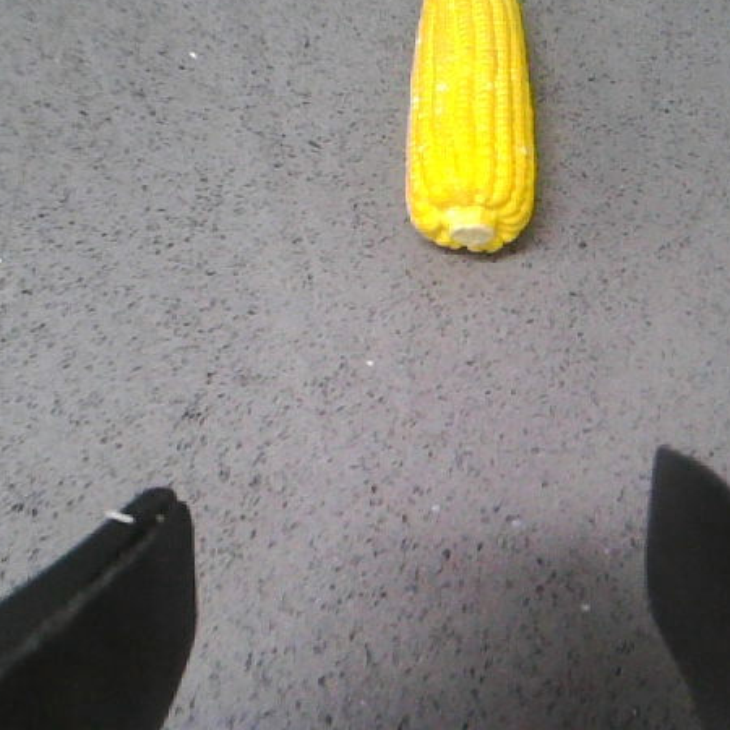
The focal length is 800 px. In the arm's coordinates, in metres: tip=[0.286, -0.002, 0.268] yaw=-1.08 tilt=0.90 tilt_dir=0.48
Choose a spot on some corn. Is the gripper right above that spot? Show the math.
Corn: pixel (471, 114)
Spot straight below the gripper: (430, 682)
Gap right in the image ≈ 0.021 m
Gap up in the image ≈ 0.193 m
Image right, in the arm's axes = (cos(yaw), sin(yaw)) = (cos(-1.08), sin(-1.08)) = (0.471, -0.882)
Image up, in the arm's axes = (-sin(yaw), cos(yaw)) = (0.882, 0.471)
Move = gap right * image right + gap up * image up = 0.021 * (0.471, -0.882) + 0.193 * (0.882, 0.471) = (0.180, 0.072) m
Target = tip + move = (0.286, -0.002) + (0.180, 0.072) = (0.466, 0.070) m
Distance to move = sqrt(0.180^2 + 0.072^2) = 0.194 m
Lined up (within 0.02 m)? 0.194 >= 0.02, so no
